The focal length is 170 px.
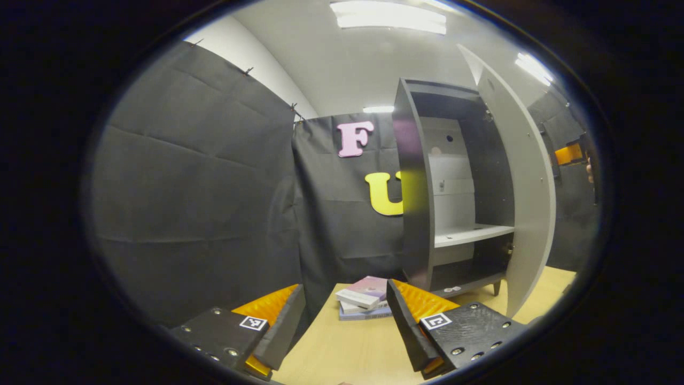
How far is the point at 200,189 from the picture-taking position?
0.49 m

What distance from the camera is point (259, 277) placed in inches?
26.72

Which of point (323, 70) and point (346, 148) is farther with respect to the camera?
point (323, 70)

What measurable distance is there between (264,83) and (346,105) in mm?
1796

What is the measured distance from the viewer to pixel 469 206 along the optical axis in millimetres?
663

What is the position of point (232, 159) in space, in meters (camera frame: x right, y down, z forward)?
(-0.506, -0.184, 0.660)

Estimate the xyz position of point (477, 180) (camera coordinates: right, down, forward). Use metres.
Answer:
(0.649, -0.074, 0.622)

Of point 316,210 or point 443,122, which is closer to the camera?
point 443,122

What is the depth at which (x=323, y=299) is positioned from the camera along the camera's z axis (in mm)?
972

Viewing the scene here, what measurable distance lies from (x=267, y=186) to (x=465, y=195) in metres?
1.04

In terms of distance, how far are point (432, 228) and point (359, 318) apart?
1.451ft

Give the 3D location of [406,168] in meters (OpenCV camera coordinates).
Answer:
(0.256, -0.116, 0.631)

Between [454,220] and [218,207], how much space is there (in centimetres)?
104.1

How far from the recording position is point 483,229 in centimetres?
46.9

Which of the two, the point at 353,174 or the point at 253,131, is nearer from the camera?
the point at 253,131

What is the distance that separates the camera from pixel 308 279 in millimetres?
1001

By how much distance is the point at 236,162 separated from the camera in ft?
2.26

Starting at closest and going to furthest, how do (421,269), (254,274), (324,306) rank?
1. (421,269)
2. (324,306)
3. (254,274)

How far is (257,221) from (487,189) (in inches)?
42.98

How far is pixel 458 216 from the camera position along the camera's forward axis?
668 mm

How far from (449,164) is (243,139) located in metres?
1.04

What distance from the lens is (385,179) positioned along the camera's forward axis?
107.4cm

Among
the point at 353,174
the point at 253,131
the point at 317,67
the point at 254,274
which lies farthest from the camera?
the point at 317,67
